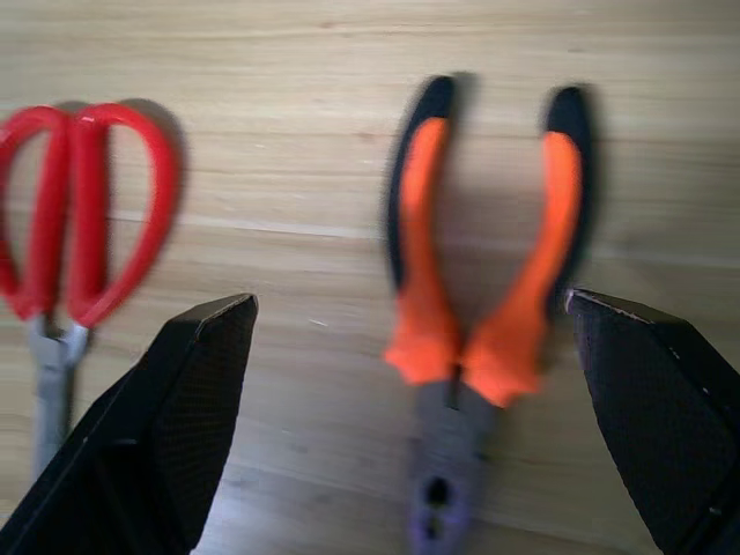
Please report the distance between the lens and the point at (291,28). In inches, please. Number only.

6.5

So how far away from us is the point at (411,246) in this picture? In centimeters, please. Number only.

13.5

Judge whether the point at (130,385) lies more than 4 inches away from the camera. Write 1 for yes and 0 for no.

0

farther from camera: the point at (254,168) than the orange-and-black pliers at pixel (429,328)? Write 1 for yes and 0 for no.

1

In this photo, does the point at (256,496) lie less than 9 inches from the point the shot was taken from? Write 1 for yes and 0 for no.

1

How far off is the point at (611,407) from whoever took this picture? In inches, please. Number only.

3.3

